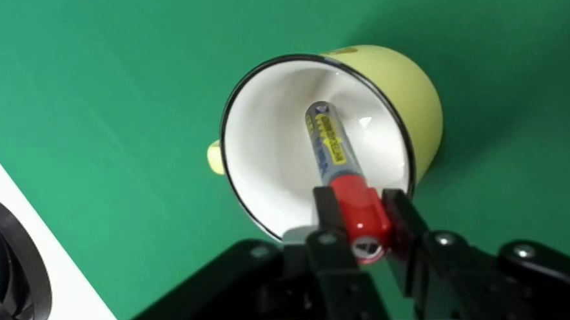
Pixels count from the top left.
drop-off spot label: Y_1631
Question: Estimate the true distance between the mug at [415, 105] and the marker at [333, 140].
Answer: Approximately 4.3 cm.

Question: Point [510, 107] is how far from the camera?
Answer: It's about 24.7 cm away.

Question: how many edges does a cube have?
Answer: twelve edges

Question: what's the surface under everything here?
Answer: a plain green surface

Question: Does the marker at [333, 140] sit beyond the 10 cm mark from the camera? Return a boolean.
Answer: True

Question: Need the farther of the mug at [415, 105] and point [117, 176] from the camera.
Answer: Point [117, 176], I'd say.

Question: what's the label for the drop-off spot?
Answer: the drop-off spot is labelled Y_1631.

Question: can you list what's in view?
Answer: there's a yellow mug with a white inside, a grey and red marker, a black gripper, and a white and black object at the left edge.

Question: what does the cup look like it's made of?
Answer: it looks like enamel-coated metal with a dark rim.

